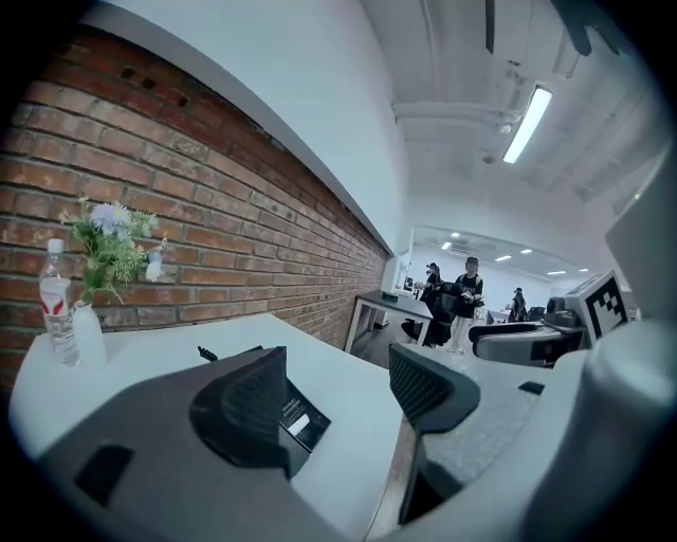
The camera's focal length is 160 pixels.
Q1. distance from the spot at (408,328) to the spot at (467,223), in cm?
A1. 217cm

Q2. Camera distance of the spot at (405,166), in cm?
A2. 228cm

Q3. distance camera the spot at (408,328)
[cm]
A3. 181cm

